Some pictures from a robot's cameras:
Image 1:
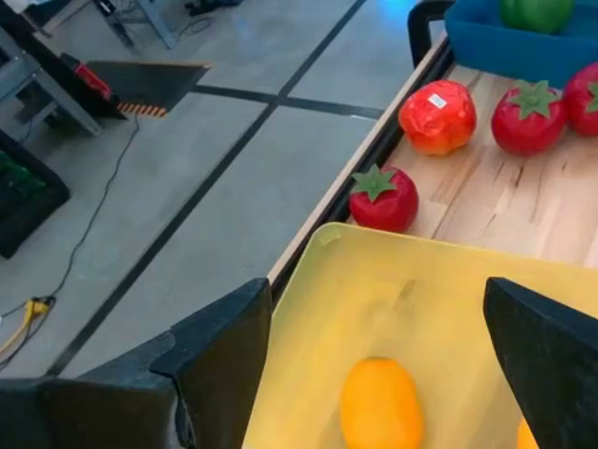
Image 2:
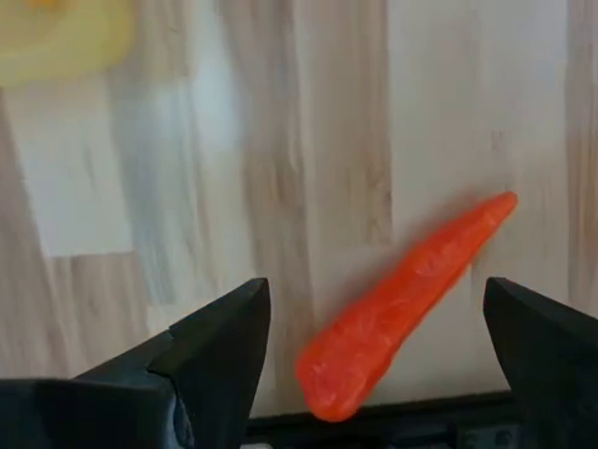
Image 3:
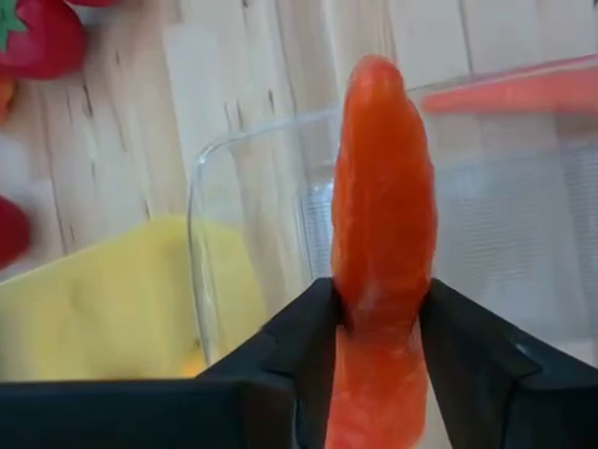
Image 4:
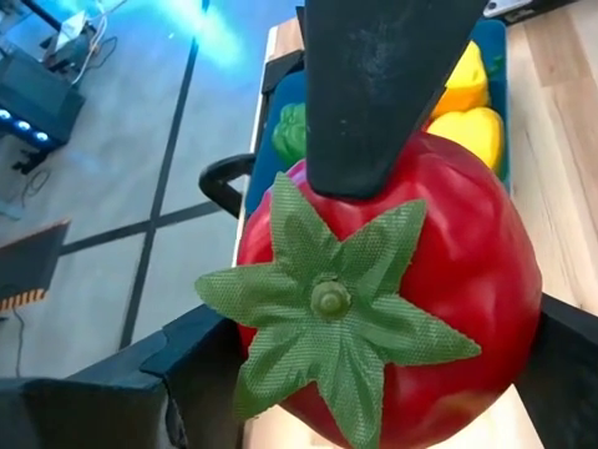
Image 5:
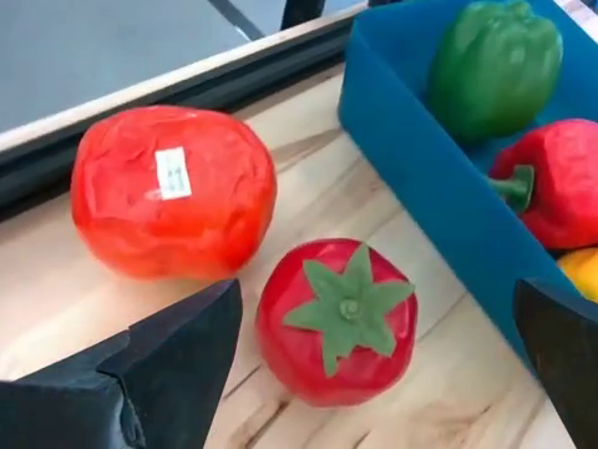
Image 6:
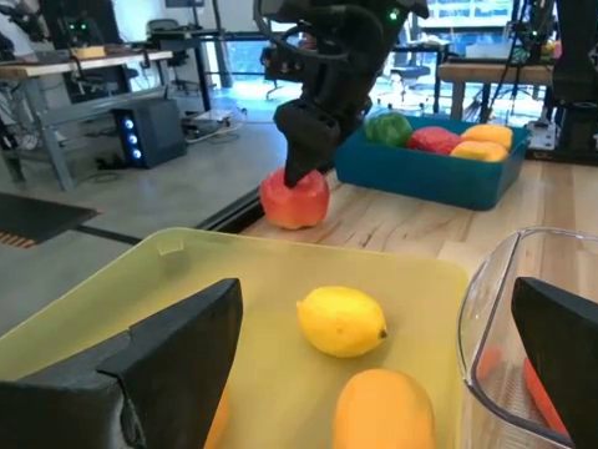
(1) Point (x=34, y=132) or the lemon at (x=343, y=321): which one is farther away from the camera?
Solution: point (x=34, y=132)
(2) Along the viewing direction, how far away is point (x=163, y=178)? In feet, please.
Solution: approx. 10.6 ft
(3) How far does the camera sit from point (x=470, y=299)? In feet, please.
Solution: approx. 0.6 ft
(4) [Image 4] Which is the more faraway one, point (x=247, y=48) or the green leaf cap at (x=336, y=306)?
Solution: point (x=247, y=48)
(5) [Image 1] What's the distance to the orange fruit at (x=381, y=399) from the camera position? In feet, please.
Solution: approx. 0.9 ft
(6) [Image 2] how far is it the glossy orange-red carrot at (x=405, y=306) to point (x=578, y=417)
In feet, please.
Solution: approx. 0.4 ft
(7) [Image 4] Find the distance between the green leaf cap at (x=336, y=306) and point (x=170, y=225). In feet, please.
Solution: approx. 6.7 ft
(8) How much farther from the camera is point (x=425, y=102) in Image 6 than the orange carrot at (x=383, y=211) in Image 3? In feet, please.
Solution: 14.2 ft
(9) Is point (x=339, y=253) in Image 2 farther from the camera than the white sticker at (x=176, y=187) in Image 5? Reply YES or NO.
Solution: YES
